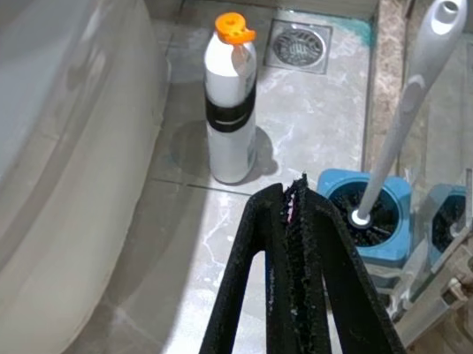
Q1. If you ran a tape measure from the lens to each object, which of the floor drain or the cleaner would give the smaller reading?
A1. the cleaner

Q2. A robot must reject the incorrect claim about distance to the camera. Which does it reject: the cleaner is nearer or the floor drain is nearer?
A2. the floor drain is nearer

